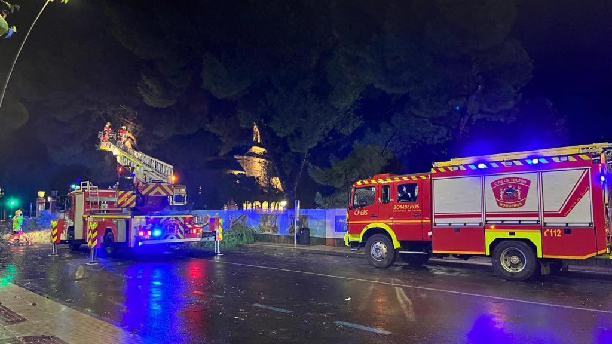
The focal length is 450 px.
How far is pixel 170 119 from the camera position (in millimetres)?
28875

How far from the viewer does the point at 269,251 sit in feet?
62.0

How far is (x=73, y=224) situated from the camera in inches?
700

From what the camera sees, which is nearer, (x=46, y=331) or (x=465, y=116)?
(x=46, y=331)

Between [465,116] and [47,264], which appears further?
[465,116]

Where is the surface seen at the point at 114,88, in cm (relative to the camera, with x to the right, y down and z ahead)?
(-1282, -558, 2994)

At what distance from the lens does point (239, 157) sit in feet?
179

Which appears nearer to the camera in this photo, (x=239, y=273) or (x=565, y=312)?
(x=565, y=312)

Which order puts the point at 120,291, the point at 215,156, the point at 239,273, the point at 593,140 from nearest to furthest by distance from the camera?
1. the point at 120,291
2. the point at 239,273
3. the point at 593,140
4. the point at 215,156

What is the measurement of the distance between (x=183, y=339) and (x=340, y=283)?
5129 millimetres

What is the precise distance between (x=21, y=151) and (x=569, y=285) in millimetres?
46098

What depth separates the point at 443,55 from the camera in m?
21.3

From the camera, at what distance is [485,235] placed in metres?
11.3

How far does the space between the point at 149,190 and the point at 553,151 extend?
42.0 ft

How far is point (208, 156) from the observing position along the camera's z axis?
3434 cm

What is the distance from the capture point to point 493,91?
70.4ft

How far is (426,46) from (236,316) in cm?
1752

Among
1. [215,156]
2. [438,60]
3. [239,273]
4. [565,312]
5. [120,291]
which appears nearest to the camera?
[565,312]

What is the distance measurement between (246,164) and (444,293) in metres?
47.1

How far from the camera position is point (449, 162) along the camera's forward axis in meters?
12.7

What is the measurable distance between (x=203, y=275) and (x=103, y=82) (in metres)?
22.8

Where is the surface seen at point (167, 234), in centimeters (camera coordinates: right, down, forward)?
(-483, 217, 1555)

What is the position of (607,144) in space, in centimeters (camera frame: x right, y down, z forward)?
(689, -64, 1022)
